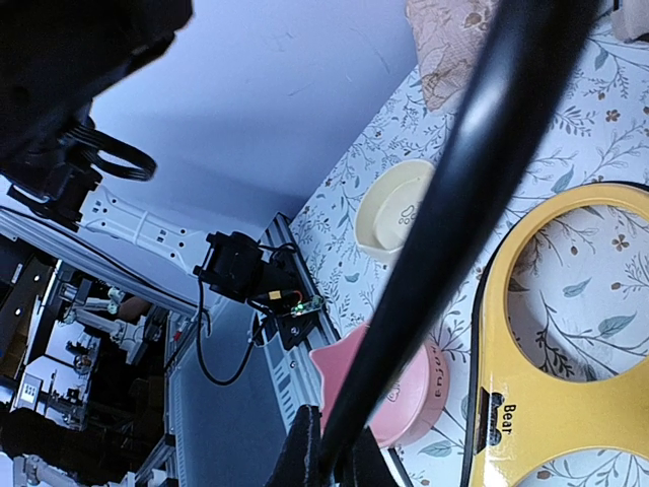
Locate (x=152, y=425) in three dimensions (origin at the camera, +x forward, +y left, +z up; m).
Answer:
(2.447, 1.506, -1.591)

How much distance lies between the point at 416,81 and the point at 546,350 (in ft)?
1.564

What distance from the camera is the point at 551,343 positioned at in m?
0.220

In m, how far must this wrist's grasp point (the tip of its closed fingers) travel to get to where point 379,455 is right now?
0.030

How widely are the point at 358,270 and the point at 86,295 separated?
2.470 ft

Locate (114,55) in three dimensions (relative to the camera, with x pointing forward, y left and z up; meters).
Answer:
(0.095, 0.076, 0.067)

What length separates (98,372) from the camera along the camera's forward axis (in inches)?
113.12

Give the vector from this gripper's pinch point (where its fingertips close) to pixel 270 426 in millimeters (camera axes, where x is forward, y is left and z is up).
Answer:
(329, 78, -200)

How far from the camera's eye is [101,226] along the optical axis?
1.302 feet

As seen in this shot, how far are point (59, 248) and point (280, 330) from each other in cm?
49.7

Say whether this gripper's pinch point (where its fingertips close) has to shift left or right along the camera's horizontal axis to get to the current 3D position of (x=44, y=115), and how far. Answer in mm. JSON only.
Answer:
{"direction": "left", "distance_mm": 94}

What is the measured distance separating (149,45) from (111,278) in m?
0.685

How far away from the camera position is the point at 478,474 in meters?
0.179

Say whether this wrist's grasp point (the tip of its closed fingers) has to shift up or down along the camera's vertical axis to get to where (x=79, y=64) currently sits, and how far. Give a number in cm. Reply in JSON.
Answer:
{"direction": "up", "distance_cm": 11.4}

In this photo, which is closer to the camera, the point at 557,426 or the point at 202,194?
the point at 557,426

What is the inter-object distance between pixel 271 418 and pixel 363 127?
54.9 centimetres

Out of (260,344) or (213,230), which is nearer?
(260,344)

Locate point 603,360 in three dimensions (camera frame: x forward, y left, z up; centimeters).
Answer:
(18.1, -19.8, -8.5)

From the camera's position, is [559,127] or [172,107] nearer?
[559,127]

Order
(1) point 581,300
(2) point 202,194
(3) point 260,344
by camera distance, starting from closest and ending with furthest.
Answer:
1. (1) point 581,300
2. (3) point 260,344
3. (2) point 202,194

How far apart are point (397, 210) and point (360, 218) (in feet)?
0.152

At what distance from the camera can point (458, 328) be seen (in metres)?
0.295

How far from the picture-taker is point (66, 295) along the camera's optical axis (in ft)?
2.409

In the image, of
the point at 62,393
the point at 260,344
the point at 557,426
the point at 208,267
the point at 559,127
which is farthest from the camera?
the point at 62,393

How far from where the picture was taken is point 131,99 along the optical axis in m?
0.506

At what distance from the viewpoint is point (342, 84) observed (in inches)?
24.19

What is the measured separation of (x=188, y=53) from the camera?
0.503 meters
